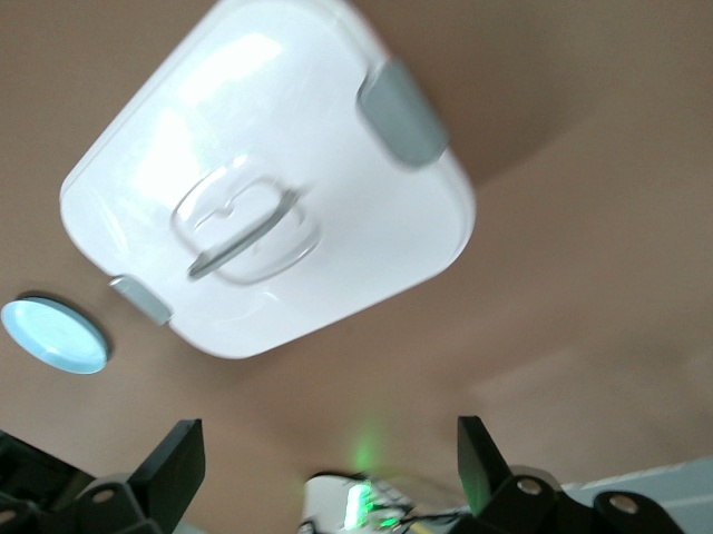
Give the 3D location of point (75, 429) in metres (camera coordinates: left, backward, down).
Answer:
(0.675, -1.015, 0.384)

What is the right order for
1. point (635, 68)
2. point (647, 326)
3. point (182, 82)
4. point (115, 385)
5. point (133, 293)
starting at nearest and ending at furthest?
point (182, 82) → point (635, 68) → point (133, 293) → point (647, 326) → point (115, 385)

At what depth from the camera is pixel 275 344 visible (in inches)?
17.32

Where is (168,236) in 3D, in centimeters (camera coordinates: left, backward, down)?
(16.4, -37.1, -2.8)

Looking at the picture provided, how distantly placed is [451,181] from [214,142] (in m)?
0.172

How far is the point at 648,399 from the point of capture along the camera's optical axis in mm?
598

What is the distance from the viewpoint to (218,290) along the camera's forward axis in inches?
15.82

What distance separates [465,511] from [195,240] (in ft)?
2.750

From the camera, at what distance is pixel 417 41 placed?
382mm

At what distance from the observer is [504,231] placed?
0.482m

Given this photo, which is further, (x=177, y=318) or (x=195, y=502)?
(x=195, y=502)

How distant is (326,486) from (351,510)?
0.068 metres

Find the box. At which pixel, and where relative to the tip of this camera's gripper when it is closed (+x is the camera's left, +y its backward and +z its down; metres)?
[266,177], offset (0.058, -0.157, -0.128)

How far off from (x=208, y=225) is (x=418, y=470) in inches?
26.74

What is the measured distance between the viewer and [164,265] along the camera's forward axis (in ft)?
1.288

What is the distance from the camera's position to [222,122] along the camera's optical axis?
299 mm

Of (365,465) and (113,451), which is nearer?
(365,465)

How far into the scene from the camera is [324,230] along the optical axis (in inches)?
13.41
